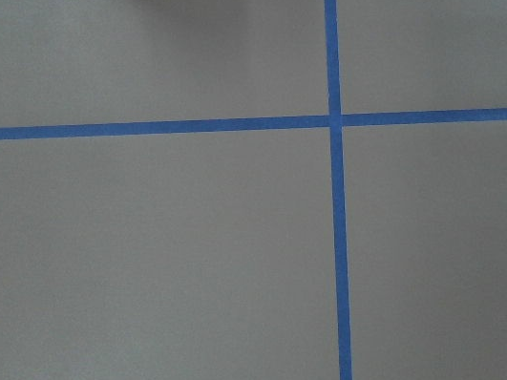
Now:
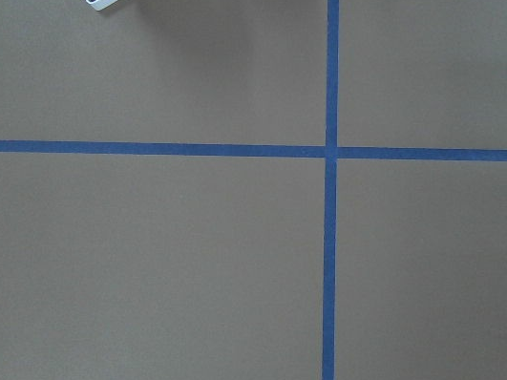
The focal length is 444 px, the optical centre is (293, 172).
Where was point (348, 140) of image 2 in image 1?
[353, 107]
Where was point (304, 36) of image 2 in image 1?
[300, 2]
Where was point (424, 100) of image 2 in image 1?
[428, 61]
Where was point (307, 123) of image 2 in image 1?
[309, 92]
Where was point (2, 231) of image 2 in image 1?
[1, 222]
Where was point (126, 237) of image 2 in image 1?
[130, 220]
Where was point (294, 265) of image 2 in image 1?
[304, 239]
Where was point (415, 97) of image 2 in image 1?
[419, 59]
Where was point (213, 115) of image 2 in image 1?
[211, 89]
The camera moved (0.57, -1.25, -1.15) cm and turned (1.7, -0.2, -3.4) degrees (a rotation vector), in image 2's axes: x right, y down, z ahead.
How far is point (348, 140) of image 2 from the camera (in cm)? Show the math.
Match in image 1: (353, 107)
Lens distortion: small
Corrected for the turn = (353, 107) rotated by (-1.7, 0.2, 3.4) degrees = (358, 124)
Shift in y = 124 − 140 = -16 px
Pixels from centre = 124 − 172 = -48 px
Depth = (focal length × move down − pixels from centre × move ahead) ÷ shift = (444 × (-1.25) − (-48) × (-1.15)) ÷ (-16) = (-555 − 55.2) ÷ (-16) = -610.2 ÷ (-16) = 38.1 cm
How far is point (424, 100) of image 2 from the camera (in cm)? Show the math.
Match in image 1: (428, 61)
Lens distortion: small
Corrected for the turn = (428, 61) rotated by (-1.7, 0.2, 3.4) degrees = (435, 83)
Shift in y = 83 − 100 = -17 px
Pixels from centre = 83 − 172 = -89 px
Depth = (focal length × move down − pixels from centre × move ahead) ÷ shift = (444 × (-1.25) − (-89) × (-1.15)) ÷ (-17) = (-555 − 102.35) ÷ (-17) = -657.35 ÷ (-17) = 38.7 cm
